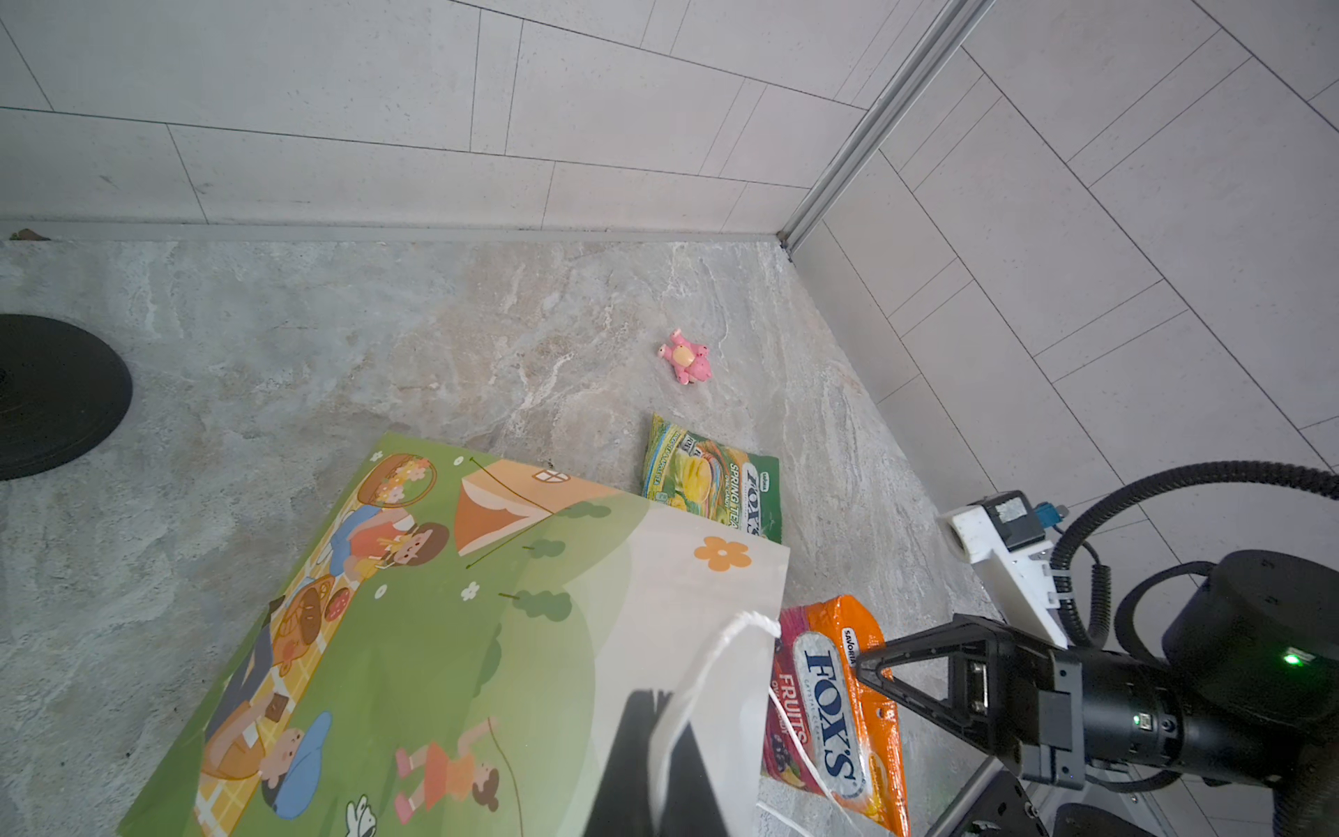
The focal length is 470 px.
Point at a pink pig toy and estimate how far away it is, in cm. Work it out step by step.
Location: (685, 356)
Opposite edges: (671, 345), (710, 379)
Span in the image = sqrt((710 - 671)**2 + (379 - 345)**2) = 52 px
True span ~ 6.0 cm
Depth = focal length * true span / span in the image = 470 * 6.0 / 52 = 54.2 cm
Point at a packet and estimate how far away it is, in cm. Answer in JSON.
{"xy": [713, 480], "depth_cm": 49.3}
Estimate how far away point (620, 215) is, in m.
0.630
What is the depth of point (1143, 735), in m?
0.249
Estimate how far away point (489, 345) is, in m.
0.473
